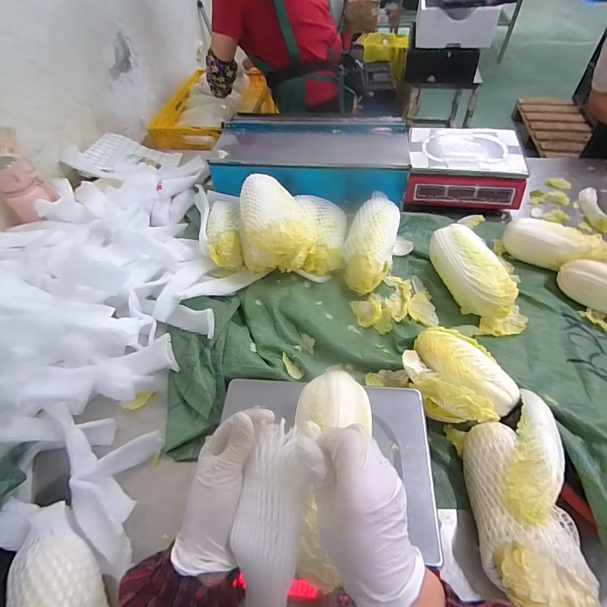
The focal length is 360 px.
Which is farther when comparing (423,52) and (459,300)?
(423,52)

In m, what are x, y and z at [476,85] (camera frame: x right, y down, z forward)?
(1.043, -1.314, 2.143)

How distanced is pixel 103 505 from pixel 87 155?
0.96 m

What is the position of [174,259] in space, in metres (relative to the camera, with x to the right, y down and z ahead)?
(-0.280, -0.096, 0.774)

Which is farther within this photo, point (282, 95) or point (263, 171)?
point (282, 95)

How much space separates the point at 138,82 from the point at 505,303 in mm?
1441

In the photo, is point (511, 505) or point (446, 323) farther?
point (446, 323)

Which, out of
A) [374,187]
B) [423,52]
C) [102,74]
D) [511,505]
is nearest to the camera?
[511,505]

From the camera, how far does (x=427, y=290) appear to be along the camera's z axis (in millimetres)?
796

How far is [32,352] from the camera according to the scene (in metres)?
0.52

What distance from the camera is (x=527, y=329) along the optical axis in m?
0.71

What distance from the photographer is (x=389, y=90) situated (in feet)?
7.38

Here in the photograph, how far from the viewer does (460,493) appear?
54.4 cm

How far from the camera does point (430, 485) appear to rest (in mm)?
452

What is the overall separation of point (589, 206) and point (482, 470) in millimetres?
830

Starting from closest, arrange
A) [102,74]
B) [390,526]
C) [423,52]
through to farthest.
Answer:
[390,526] → [102,74] → [423,52]

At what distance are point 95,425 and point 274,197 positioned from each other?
1.760 ft

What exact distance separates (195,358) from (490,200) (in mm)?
820

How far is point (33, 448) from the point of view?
55.2cm

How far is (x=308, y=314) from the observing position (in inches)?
28.45

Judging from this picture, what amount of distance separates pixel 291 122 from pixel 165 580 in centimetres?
102.2

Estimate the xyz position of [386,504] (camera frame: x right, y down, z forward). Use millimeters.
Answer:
(57, 138, 245)

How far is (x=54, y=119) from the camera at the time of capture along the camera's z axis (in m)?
0.96
